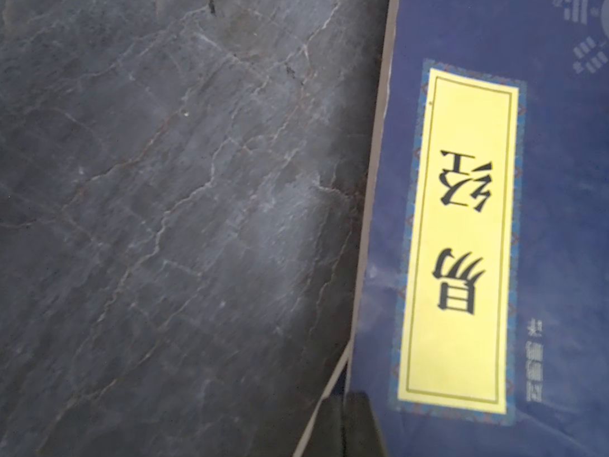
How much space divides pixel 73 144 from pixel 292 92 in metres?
0.08

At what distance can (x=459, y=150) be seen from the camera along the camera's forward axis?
0.364 feet

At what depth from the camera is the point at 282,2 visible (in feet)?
0.46

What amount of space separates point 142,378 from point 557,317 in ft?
0.42

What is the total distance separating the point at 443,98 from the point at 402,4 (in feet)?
0.11

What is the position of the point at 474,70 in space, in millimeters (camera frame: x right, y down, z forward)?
(55, -48, 114)

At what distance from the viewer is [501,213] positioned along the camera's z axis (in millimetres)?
109

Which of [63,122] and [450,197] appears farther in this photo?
[63,122]

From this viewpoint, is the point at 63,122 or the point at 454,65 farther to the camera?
the point at 63,122

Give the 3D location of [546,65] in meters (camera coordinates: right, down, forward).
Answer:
(0.081, -0.051, 0.116)

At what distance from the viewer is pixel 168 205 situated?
0.436ft

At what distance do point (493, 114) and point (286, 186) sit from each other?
0.07 metres

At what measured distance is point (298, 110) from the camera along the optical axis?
138 mm

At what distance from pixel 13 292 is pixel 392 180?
0.12m

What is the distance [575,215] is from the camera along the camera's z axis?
10.9cm

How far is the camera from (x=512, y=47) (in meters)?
0.12

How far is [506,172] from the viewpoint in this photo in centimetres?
11.1

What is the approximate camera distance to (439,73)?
114mm

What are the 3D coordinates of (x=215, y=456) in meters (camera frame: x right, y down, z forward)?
(-0.027, 0.067, 0.127)

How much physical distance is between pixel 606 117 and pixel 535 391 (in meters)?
0.09

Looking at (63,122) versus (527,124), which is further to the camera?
(63,122)
